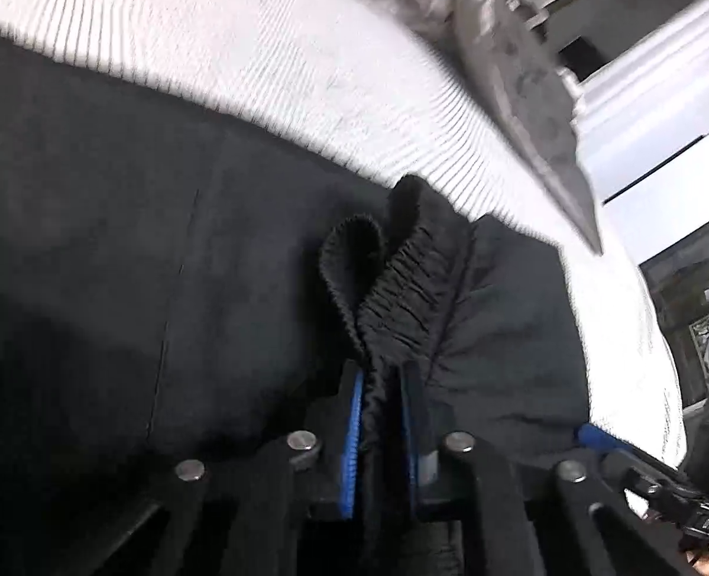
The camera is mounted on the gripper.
Input: Between pixel (462, 112) and pixel (608, 84), how far is it (cm)? Format: JSON
Output: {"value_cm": 220.4}
Input: How far from the camera would you say pixel (143, 117) is (cm)? Format: JSON
Output: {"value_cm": 16.9}
Input: What's the camera depth reading for pixel (608, 84) (cm)? Format: JSON
Output: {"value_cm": 173.9}
Input: Would you say pixel (504, 8) sits under 37 cm away from the camera? Format: JSON
Output: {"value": false}
Input: What distance separates pixel (462, 112) from the camera (cm)? Format: JSON
Output: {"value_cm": 54.6}
